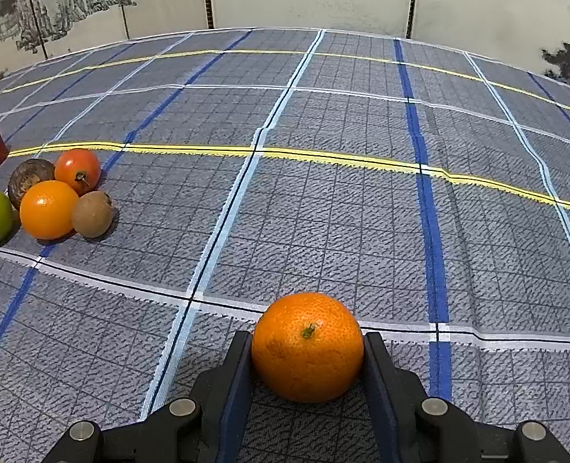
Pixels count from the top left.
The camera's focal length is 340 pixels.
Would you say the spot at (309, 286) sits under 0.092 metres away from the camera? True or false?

False.

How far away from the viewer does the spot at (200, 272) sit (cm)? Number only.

15.3

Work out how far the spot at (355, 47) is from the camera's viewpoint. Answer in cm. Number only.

37.6

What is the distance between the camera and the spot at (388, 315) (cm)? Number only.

13.2

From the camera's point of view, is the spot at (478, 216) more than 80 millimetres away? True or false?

True.

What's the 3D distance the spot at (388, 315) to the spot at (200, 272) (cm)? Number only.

8.5

